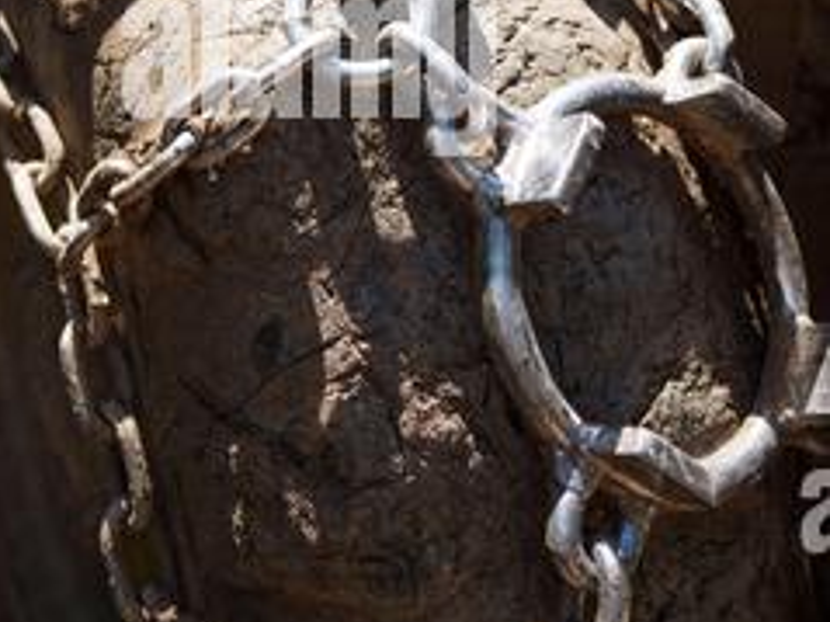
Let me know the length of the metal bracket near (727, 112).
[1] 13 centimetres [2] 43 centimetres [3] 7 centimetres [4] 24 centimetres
[3] 7 centimetres

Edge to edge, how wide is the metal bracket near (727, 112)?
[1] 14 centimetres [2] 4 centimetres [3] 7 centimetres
[2] 4 centimetres

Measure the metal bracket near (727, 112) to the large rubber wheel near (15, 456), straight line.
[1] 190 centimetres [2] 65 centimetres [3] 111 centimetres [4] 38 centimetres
[3] 111 centimetres

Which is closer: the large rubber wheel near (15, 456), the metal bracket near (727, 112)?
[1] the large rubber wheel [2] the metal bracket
[2] the metal bracket

